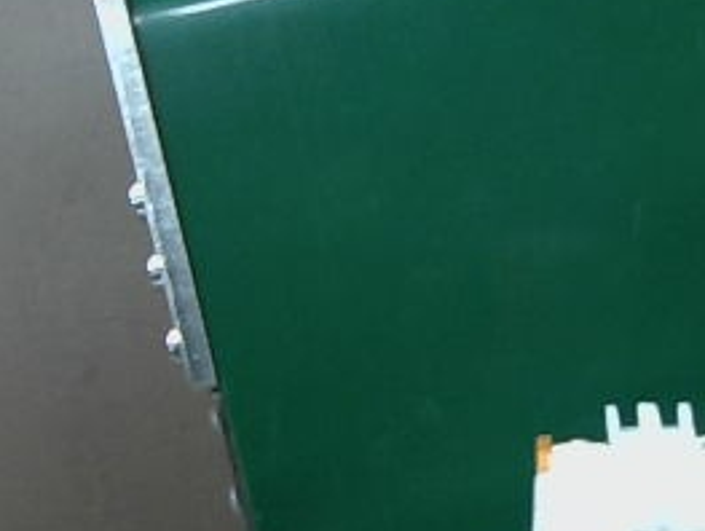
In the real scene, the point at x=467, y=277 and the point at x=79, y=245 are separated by 0.110 meters, point to point.
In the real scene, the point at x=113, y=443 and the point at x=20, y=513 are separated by 0.027 meters, point to point.
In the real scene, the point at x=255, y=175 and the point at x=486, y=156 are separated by 0.040 meters, point to point.
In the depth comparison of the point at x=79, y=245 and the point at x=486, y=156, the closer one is the point at x=486, y=156.
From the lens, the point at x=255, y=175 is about 0.219 meters away.
